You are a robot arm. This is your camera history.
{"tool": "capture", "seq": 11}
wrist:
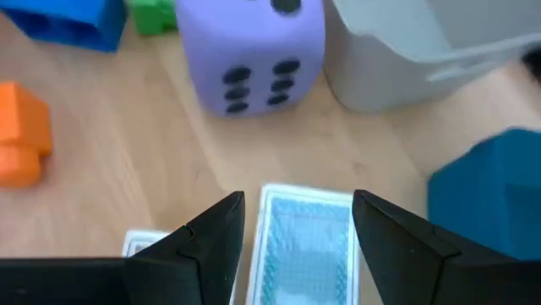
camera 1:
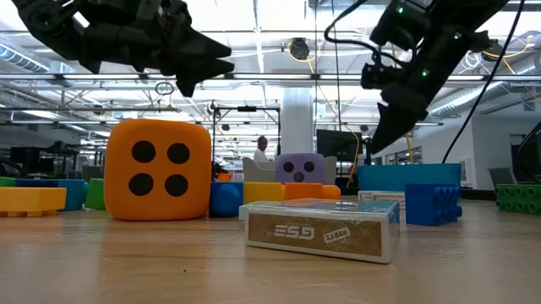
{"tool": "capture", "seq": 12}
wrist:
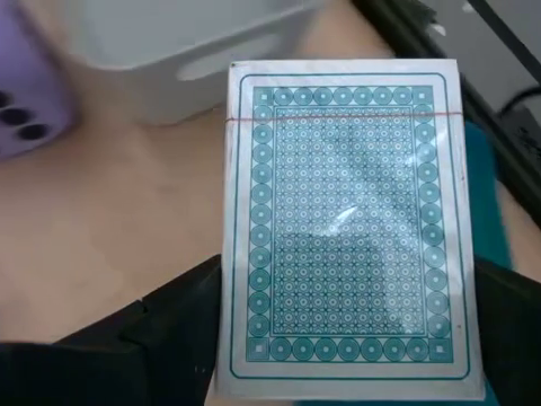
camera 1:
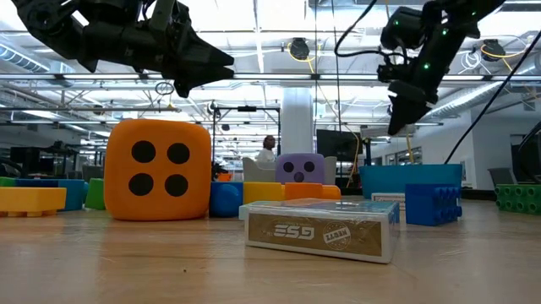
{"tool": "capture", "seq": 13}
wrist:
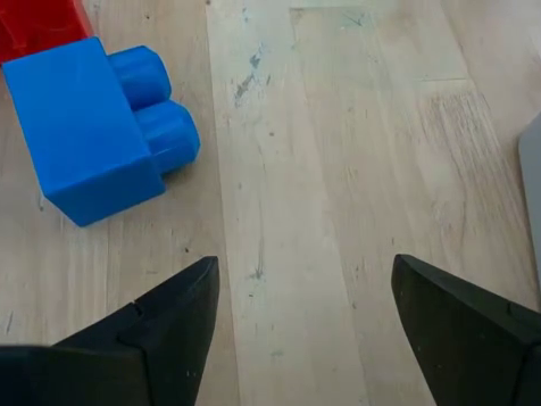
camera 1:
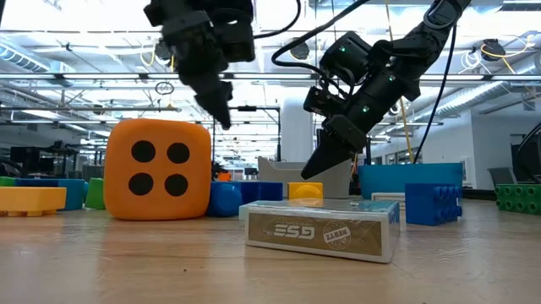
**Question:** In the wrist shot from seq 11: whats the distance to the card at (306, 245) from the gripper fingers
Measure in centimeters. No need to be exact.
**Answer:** Roughly 7cm.

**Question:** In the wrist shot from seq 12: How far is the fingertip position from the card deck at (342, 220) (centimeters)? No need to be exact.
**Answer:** Roughly 2cm.

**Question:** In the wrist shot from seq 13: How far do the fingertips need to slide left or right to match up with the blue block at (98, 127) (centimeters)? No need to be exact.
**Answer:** Left by 7cm.

